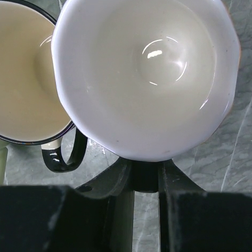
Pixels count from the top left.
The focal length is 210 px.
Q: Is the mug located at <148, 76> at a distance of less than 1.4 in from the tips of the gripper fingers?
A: No.
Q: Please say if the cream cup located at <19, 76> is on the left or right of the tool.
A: left
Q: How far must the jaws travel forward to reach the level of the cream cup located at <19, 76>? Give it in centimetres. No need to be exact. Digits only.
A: 6
